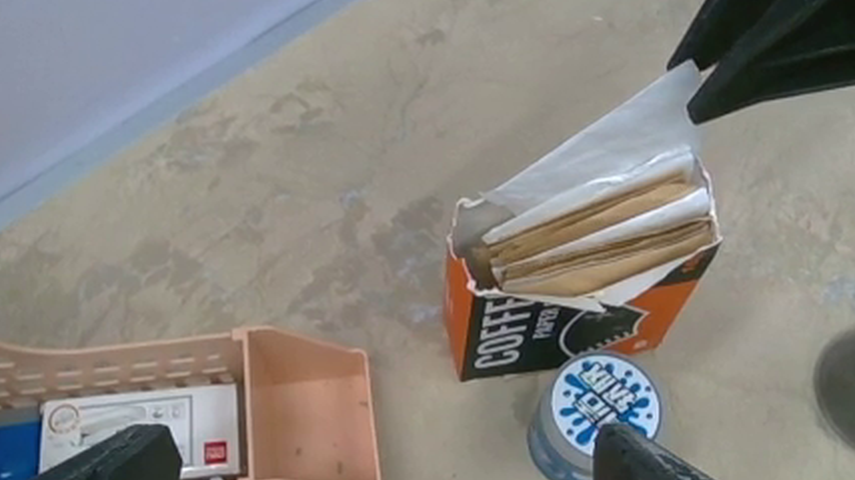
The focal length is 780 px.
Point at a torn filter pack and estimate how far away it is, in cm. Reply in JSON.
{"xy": [581, 257], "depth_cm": 40.2}
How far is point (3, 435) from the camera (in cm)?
44.5
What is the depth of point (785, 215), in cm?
55.4
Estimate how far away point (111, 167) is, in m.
0.557
